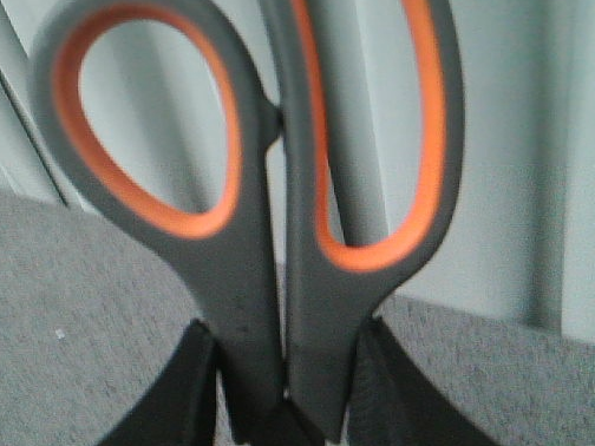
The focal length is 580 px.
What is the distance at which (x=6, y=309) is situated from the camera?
20.24 inches

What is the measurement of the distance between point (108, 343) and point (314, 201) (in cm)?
40.8

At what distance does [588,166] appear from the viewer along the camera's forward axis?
322 mm

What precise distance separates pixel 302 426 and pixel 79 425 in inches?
13.51

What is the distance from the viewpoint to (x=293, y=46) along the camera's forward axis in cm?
8.7

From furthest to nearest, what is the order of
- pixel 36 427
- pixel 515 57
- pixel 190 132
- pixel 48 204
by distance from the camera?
1. pixel 48 204
2. pixel 190 132
3. pixel 36 427
4. pixel 515 57

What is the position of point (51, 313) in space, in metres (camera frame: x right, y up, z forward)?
(-0.213, -0.078, 0.500)

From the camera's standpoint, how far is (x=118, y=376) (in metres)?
0.432

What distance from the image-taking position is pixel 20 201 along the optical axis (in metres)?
0.660

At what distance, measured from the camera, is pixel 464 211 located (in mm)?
380

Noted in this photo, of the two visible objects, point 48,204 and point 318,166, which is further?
point 48,204

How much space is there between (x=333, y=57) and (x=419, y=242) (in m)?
0.295

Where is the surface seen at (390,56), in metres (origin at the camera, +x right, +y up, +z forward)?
(0.053, 0.095, 0.330)

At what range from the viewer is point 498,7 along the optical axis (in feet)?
1.020

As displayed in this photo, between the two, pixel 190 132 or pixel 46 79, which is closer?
pixel 46 79

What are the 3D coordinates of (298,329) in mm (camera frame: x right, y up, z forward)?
(0, -19, 102)

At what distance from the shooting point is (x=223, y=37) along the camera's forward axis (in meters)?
0.084

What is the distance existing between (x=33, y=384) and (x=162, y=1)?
43.0 centimetres

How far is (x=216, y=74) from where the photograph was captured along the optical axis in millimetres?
88

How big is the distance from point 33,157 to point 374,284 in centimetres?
59.7

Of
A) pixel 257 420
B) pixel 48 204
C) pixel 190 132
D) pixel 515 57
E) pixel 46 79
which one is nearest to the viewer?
pixel 46 79
